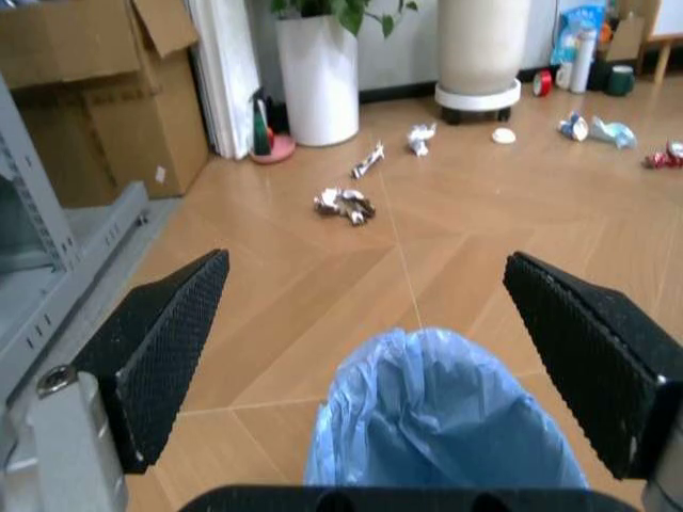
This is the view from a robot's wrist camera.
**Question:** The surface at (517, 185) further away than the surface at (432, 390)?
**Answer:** yes

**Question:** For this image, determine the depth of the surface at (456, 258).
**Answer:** 92 centimetres

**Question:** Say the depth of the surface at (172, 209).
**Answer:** 132 centimetres

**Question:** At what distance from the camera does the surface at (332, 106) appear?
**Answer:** 154 centimetres

